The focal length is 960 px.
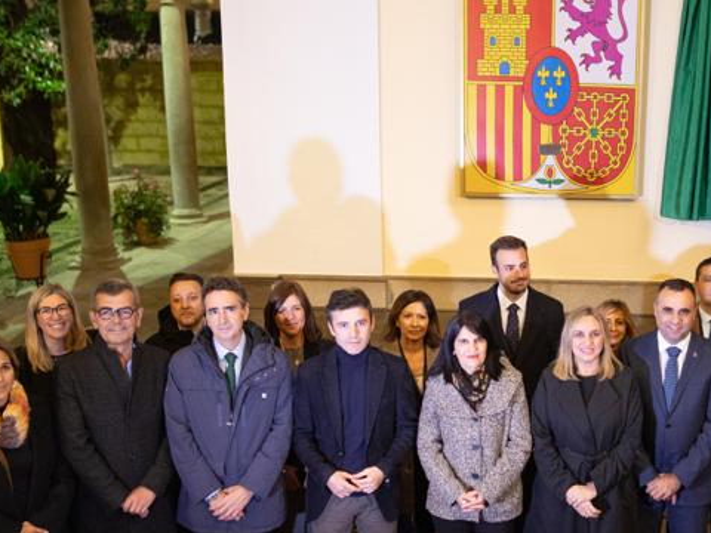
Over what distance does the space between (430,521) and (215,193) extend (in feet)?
48.7

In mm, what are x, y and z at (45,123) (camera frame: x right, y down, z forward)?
(-5716, -2654, 19357)

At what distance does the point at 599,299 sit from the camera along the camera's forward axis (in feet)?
19.3

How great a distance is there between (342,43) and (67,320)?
2.55m

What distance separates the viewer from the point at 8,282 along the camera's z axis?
11745 millimetres

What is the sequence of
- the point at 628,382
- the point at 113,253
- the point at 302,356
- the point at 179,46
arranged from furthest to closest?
the point at 179,46 > the point at 113,253 > the point at 302,356 > the point at 628,382

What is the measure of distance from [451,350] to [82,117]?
8.30 metres

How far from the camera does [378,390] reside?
4.05 metres

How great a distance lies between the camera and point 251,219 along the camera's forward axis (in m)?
6.25

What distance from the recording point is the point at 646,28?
554 cm

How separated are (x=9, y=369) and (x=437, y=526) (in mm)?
1794

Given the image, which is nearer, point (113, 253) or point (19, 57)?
point (113, 253)

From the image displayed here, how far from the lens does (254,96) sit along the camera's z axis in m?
6.08

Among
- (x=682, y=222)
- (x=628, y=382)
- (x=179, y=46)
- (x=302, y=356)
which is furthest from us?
(x=179, y=46)

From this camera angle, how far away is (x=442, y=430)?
400 centimetres

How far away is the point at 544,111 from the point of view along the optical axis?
18.9ft

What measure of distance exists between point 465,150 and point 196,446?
266 cm

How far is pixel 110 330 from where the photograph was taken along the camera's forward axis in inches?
160

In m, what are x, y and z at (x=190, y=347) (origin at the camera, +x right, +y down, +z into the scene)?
(-0.67, 0.34, 4.12)

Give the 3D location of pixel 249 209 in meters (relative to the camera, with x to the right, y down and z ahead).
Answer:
(-0.64, -0.35, 6.24)

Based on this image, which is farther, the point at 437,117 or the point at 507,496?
the point at 437,117

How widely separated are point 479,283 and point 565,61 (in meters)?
1.46
